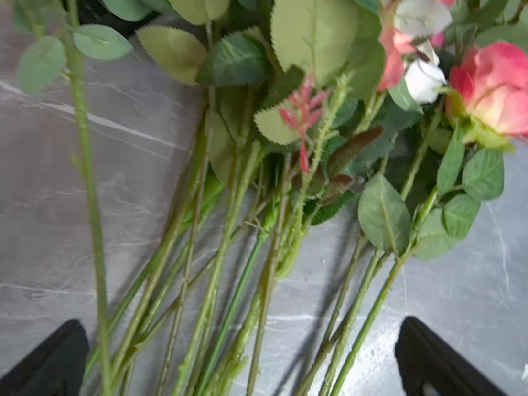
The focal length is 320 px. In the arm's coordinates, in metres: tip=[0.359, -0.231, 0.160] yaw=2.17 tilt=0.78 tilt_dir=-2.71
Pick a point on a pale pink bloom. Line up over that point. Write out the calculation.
Pale pink bloom: at (510, 86)
Spot straight below the gripper: (215, 295)
Offset right in the image: about 0.196 m
Offset up in the image: about 0.128 m
Image right, in the arm's axes = (cos(yaw), sin(yaw)) = (cos(2.17), sin(2.17)) = (-0.564, 0.826)
Image up, in the arm's axes = (-sin(yaw), cos(yaw)) = (-0.826, -0.564)
Move = offset right * image right + offset up * image up = 0.196 * (-0.564, 0.826) + 0.128 * (-0.826, -0.564) = (-0.216, 0.090) m
Target = tip + move = (0.359, -0.231) + (-0.216, 0.090) = (0.143, -0.141) m
Distance to move = sqrt((-0.216)^2 + 0.090^2) = 0.234 m
Lined up to begin with (within 0.02 m)? 0.234 >= 0.02, so no
